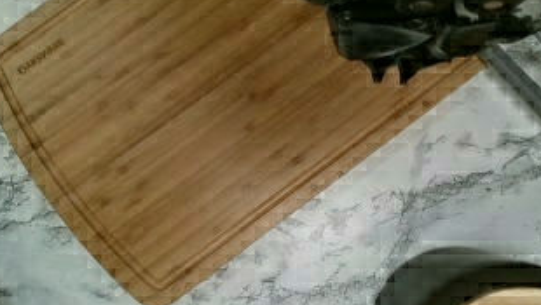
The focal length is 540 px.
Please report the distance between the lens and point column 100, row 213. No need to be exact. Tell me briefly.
The depth is 50 centimetres.

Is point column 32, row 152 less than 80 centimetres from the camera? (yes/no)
Yes

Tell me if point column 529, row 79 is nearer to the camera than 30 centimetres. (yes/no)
No

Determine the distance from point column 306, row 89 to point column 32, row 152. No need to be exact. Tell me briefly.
About 26 centimetres.

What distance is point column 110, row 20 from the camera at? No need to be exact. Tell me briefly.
51 centimetres.

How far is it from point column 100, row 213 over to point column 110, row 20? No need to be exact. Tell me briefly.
About 18 centimetres, straight-line.

